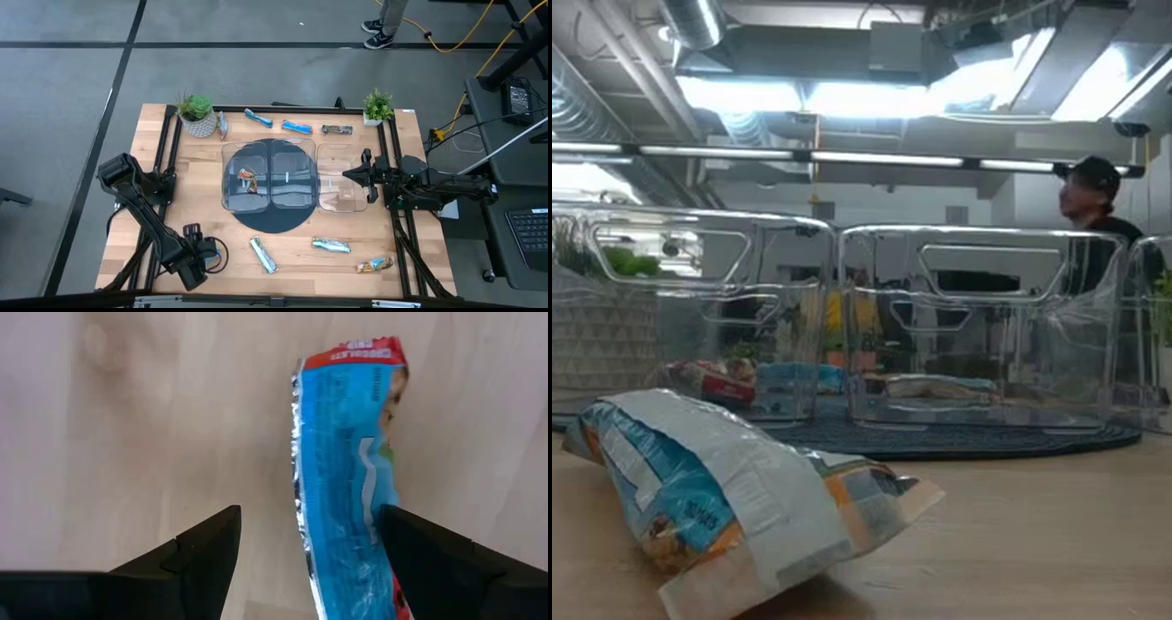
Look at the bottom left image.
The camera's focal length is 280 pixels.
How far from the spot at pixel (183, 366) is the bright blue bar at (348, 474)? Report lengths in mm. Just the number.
78

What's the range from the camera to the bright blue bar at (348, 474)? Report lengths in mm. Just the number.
90

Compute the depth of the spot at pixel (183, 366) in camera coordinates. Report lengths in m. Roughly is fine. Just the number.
0.11

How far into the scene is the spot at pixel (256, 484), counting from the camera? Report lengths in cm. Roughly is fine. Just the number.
12

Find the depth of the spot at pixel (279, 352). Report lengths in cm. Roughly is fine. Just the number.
11

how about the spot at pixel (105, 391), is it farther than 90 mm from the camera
yes

